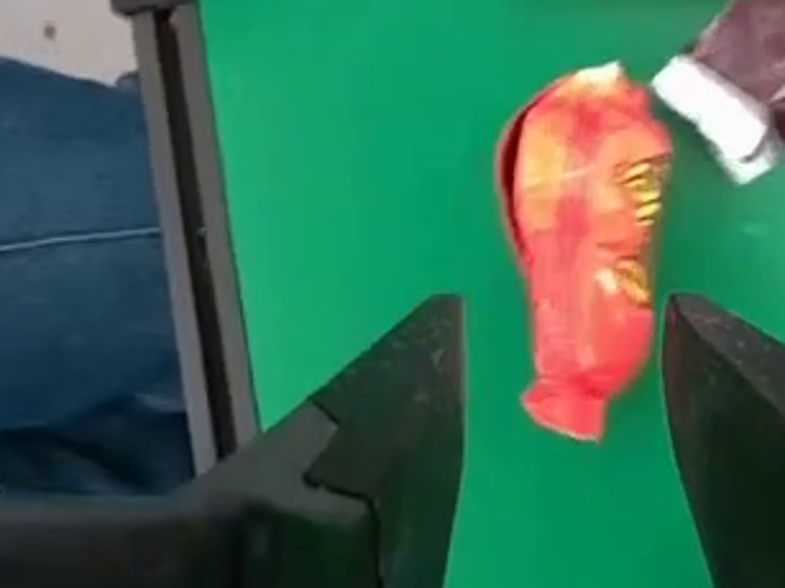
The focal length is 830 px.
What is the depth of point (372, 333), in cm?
20.1
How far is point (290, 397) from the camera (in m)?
0.205
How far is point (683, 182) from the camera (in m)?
0.186
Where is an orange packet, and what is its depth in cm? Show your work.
Location: (586, 236)
Opposite edges: (557, 433), (593, 66)
Size in pixels = √((593 - 557)² + (433 - 66)²) = 369 px
Actual size ≈ 7.6 cm
Distance = focal length × actual size / size in pixels = 830 × 7.6 / 369 = 17.1 cm
